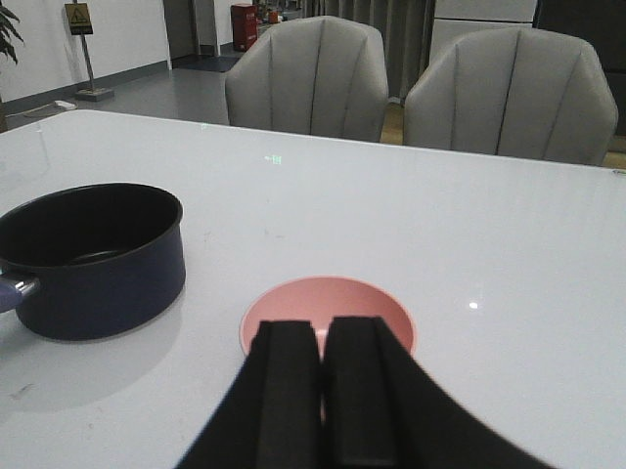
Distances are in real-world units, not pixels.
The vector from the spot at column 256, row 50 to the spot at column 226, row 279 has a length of 1015 mm.
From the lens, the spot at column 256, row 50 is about 1374 mm away.
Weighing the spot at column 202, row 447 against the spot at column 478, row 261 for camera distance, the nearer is the spot at column 202, row 447.
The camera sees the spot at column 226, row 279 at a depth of 525 mm.
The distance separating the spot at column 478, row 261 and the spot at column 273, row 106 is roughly 1000 mm.
